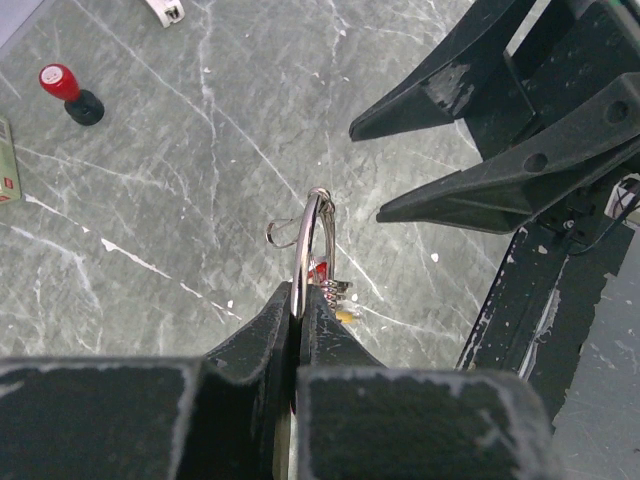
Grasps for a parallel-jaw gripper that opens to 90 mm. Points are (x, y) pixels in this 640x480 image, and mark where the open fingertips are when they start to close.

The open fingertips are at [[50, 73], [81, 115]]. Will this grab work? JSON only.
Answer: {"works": true}

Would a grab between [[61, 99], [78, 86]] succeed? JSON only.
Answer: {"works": false, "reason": "too_narrow"}

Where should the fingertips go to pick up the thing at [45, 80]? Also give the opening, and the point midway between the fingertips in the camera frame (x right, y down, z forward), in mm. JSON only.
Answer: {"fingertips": [[50, 107], [88, 78]], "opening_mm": 56, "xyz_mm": [-298, -179, 463]}

